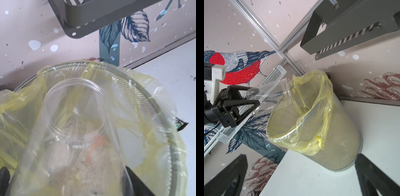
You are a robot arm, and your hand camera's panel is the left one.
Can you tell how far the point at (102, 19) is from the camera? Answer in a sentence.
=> The camera sees the point at (102, 19) at a depth of 24.2 centimeters.
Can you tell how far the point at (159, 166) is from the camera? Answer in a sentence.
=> The camera sees the point at (159, 166) at a depth of 19.9 centimeters.
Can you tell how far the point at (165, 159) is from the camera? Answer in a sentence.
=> The camera sees the point at (165, 159) at a depth of 19.6 centimeters.
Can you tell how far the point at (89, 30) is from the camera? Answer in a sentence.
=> The camera sees the point at (89, 30) at a depth of 23.9 centimeters.
